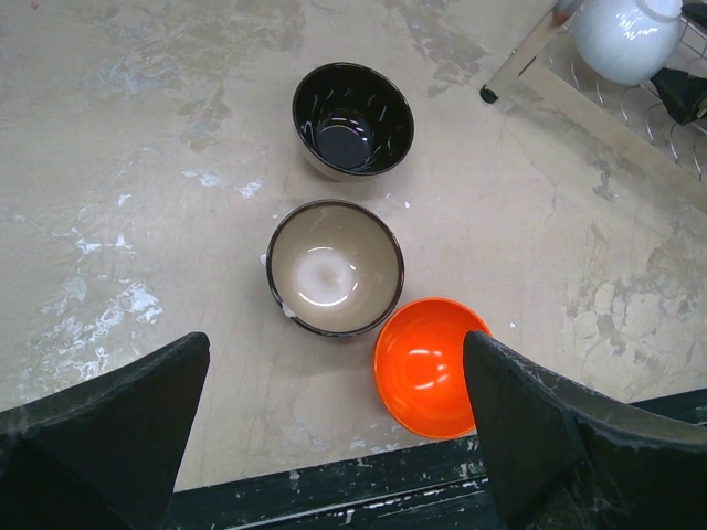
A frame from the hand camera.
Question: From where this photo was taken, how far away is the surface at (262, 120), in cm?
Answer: approx. 42.0 cm

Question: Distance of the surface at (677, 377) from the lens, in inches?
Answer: approx. 19.1 in

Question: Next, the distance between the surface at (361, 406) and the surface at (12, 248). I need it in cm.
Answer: approx. 30.9 cm

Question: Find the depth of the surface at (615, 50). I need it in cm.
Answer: approx. 48.1 cm

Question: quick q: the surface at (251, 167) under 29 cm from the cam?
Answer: nope

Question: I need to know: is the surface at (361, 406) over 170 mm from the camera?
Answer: yep

